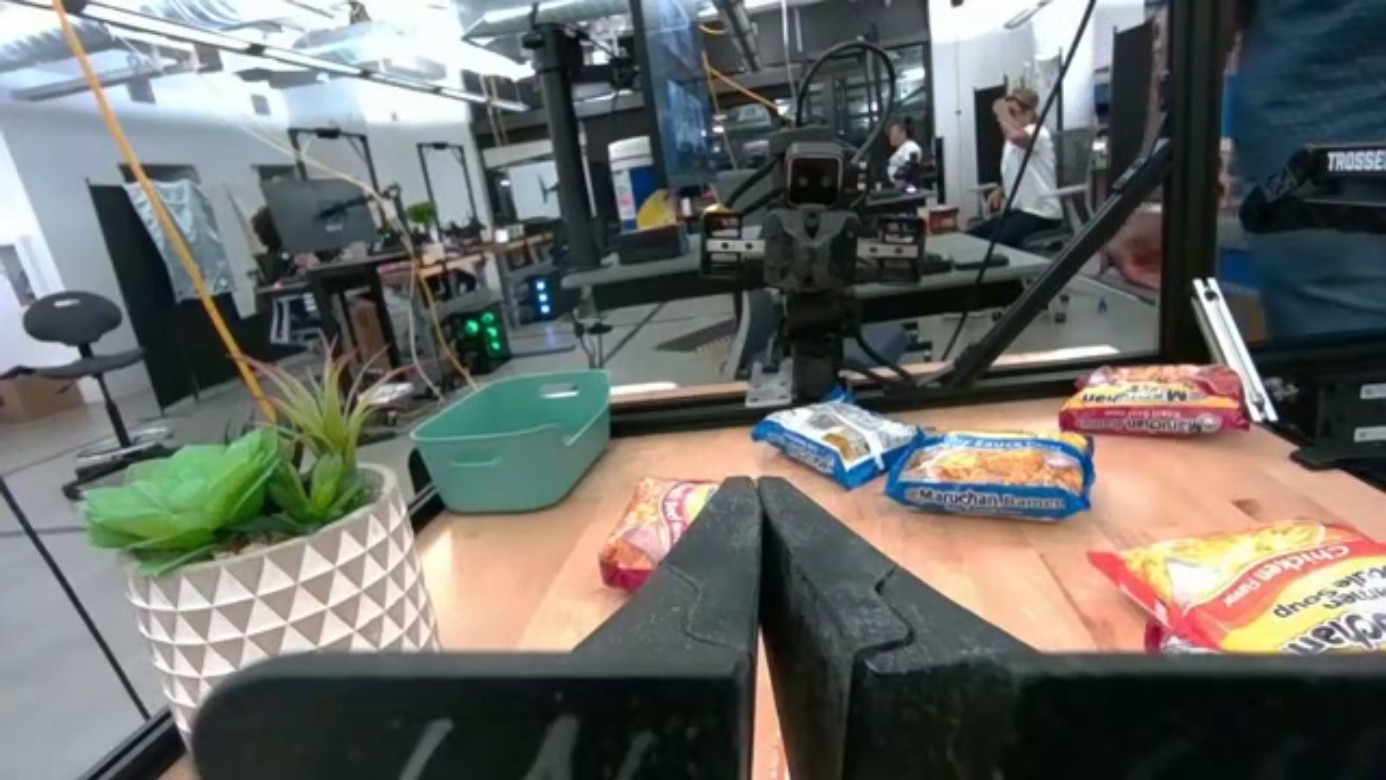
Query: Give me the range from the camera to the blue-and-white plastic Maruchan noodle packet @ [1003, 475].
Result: 479 millimeters
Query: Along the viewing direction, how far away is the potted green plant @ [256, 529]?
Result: 329 millimeters
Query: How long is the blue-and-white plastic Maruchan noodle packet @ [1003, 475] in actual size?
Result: 134 millimeters
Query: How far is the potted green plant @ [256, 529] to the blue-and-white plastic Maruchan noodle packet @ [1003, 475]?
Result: 444 millimeters
